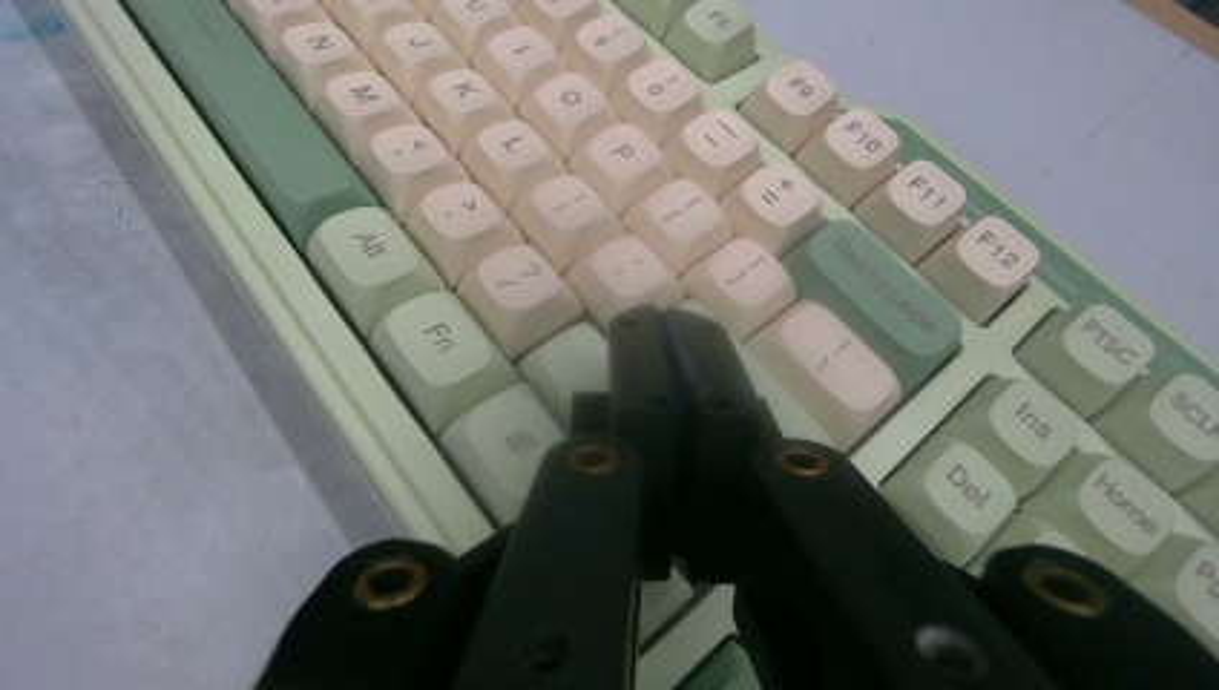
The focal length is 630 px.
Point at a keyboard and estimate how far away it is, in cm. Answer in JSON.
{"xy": [472, 171], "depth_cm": 13.2}
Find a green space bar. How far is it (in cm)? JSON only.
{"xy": [297, 171], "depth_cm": 12.1}
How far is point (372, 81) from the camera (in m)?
0.135
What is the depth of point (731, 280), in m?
0.123
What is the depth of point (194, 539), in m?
0.111
